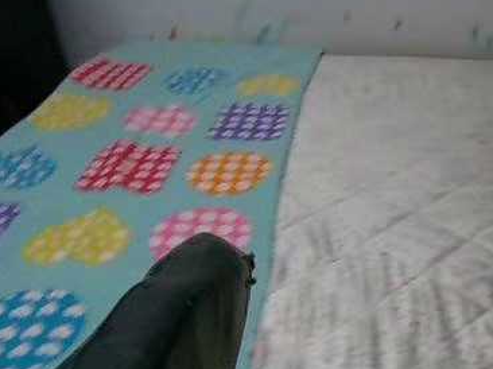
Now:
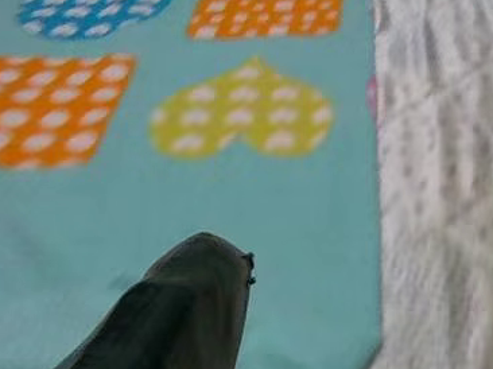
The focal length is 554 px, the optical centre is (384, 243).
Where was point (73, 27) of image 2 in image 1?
out of view
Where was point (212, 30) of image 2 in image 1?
out of view
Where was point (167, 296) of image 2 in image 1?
on the gripper
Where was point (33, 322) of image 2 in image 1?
out of view
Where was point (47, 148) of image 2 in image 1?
out of view
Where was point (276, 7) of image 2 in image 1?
hidden
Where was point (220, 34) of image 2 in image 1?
out of view
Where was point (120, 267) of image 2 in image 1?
out of view
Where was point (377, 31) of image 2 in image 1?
out of view
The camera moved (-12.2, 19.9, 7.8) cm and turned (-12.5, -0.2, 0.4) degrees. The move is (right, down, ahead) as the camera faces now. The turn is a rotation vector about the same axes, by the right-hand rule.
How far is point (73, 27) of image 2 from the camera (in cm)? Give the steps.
In image 1: out of view, so can't triangulate
Depth by eye ≈ 47.8 cm
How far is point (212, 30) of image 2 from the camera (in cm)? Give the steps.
In image 1: out of view, so can't triangulate
Depth by eye ≈ 48.1 cm
